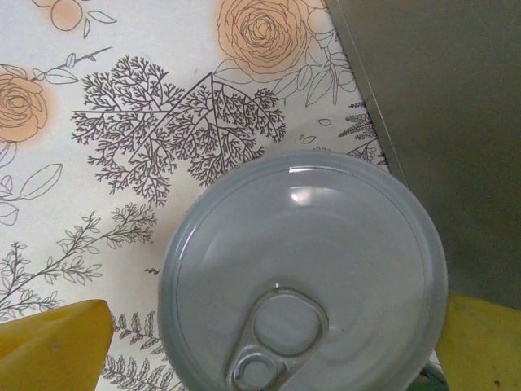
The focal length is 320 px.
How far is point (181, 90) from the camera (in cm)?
13.0
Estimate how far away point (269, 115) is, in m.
0.135
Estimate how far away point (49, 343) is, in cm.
6.9
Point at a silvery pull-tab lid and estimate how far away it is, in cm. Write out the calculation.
Pixel: (304, 276)
Opposite edges: (163, 271), (445, 271)
Size in the image = 445 − 163 = 282 px
True size ≈ 7.2 cm
Depth = focal length × true size / size in the image = 320 × 7.2 / 282 = 8.2 cm
